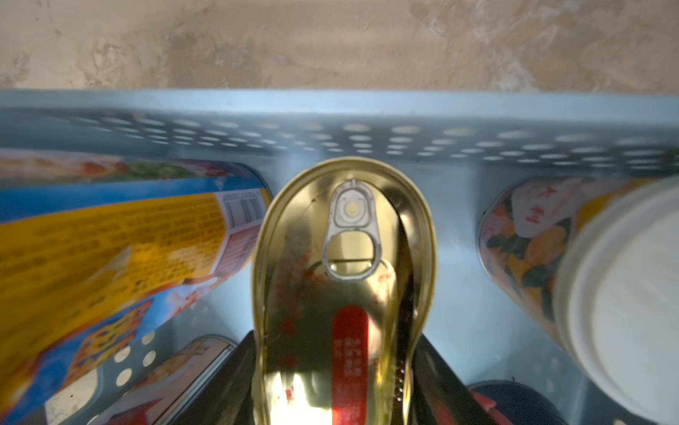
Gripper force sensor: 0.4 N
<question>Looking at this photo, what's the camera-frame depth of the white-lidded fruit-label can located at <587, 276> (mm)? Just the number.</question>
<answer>65</answer>
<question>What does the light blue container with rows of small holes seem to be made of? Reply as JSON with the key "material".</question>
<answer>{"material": "plastic"}</answer>
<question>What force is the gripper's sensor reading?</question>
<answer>0.4 N</answer>
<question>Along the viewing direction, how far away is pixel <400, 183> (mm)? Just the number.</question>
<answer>79</answer>
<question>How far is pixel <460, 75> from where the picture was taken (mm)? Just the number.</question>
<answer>131</answer>
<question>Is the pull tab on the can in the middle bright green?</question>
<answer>No, the pull tab is a metallic silver-gold colour.</answer>
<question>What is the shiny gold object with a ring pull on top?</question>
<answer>A metal can</answer>
